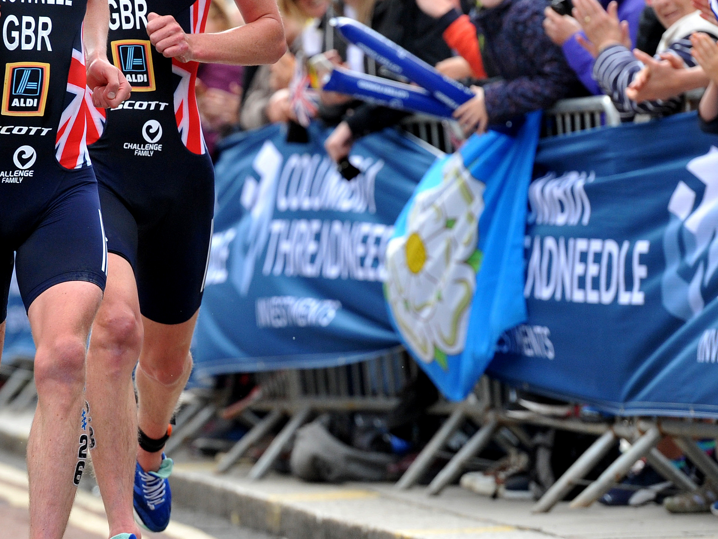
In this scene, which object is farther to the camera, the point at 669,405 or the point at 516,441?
the point at 516,441

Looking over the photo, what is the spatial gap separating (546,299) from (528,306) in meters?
0.26

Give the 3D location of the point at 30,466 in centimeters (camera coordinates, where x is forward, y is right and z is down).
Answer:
(1205, -93, 56)

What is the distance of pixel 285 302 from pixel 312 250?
39cm

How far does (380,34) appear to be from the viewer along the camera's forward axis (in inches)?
784

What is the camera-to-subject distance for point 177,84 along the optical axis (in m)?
13.9

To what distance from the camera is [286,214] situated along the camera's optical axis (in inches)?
835

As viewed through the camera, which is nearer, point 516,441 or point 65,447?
point 65,447

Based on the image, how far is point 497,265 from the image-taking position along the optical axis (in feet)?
59.2

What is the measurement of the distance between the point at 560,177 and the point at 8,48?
5.65 m

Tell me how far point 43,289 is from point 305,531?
5875 mm

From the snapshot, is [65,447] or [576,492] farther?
[576,492]

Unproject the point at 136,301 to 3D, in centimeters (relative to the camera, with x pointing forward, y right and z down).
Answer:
(1336, -70, 10)

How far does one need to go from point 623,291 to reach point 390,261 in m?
2.20

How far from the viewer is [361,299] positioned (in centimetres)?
1982

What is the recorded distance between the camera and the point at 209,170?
14.1 m

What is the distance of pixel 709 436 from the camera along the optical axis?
616 inches

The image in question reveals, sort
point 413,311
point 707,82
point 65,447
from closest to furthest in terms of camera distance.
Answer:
point 65,447 < point 707,82 < point 413,311

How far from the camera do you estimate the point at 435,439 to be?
62.8 ft

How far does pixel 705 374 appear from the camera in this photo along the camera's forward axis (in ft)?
50.8

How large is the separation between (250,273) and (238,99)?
124cm

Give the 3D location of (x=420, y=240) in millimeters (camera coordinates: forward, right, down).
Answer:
(18396, 267, -124)

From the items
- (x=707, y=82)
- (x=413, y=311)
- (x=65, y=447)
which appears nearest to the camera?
(x=65, y=447)
